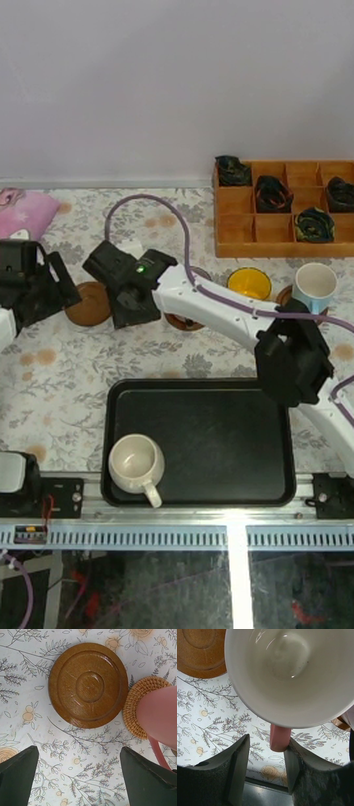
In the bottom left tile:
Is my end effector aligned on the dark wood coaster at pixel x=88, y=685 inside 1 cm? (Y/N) N
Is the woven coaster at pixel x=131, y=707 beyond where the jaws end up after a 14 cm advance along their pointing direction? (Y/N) N
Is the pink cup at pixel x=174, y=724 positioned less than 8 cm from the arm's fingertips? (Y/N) N
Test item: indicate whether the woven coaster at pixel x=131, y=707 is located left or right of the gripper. Relative to my fingers, the woven coaster at pixel x=131, y=707 is on my right.
